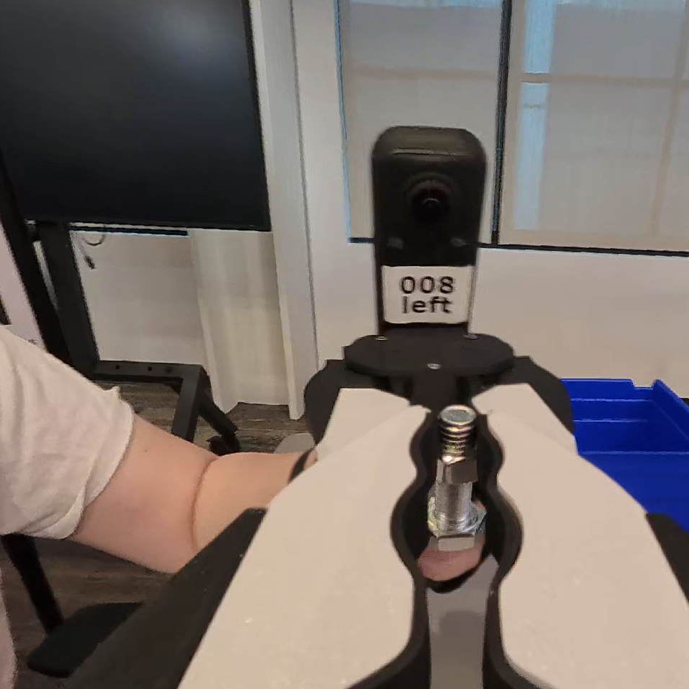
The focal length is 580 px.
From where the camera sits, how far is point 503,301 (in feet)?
9.441

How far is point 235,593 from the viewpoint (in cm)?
7.8

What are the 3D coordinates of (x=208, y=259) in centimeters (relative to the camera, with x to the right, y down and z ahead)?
(-56.2, -32.2, 283.7)

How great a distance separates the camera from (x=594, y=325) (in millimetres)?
2801

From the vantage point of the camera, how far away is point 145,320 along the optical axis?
3.278m

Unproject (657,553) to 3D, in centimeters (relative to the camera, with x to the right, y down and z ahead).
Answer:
(4.6, 3.1, 7.4)

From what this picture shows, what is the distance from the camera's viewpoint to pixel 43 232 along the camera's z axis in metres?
1.855

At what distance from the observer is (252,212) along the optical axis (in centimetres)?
169.4

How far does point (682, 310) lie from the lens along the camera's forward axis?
2.681 meters

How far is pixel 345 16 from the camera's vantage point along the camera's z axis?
9.336 ft

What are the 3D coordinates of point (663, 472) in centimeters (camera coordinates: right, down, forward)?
(28.6, 11.4, 46.6)

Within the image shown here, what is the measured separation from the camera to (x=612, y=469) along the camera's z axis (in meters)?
0.474
